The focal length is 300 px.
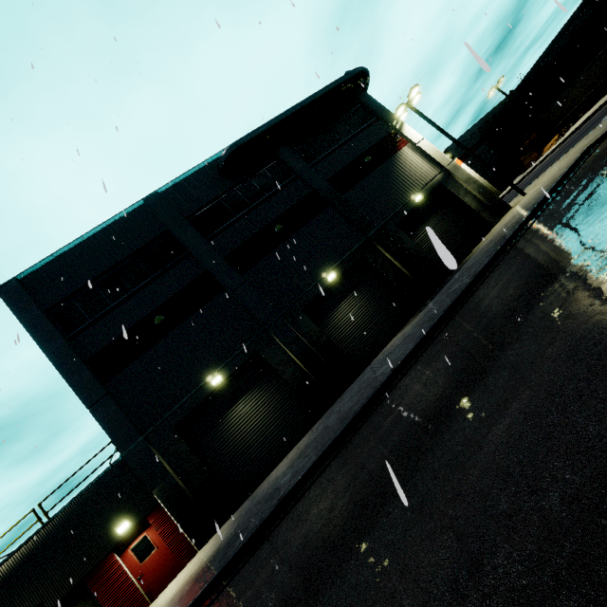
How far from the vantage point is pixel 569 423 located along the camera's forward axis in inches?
119

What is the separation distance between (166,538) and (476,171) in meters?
55.5

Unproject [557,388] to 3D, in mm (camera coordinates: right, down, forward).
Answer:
(2968, 993, 3551)

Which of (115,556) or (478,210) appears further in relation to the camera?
(478,210)

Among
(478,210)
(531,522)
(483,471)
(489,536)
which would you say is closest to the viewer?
(531,522)

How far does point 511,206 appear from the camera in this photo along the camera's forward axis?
67.2 feet

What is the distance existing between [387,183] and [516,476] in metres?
19.1

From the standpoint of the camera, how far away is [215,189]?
17.8m

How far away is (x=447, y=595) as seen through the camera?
8.59ft

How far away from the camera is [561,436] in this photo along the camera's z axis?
2.96m

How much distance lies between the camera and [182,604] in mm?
7863

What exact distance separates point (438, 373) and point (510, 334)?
1.92 m

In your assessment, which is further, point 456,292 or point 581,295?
point 456,292

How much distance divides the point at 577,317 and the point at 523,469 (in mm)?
2648

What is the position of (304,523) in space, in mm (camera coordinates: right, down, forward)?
(30, 4646, 6422)

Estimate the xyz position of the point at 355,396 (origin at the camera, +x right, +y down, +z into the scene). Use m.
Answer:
(1.95, 3.52, 11.42)

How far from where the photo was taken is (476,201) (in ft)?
64.6

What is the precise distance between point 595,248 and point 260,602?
8751mm

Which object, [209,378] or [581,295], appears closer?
[581,295]

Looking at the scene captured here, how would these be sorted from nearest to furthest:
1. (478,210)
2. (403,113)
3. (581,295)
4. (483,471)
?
(483,471), (581,295), (478,210), (403,113)

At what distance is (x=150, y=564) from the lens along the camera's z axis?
11812mm

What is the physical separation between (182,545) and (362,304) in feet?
43.8

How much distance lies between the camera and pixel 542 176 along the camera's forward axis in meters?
19.4
